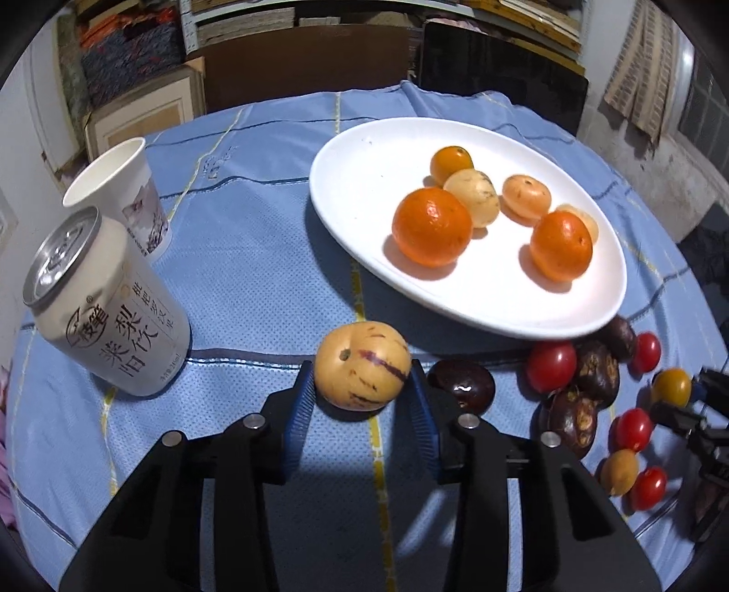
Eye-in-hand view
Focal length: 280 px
Q1. A pointer held at the cup should indicate the pale yellow fruit at (474, 190). Which way in the image does it aim horizontally, right or left?
A1. right

Q2. Suppose a gust pushed the pale yellow fruit at (474, 190) rightward in the camera's view. Would that bring it nearer to the cup side to side?
A2. no

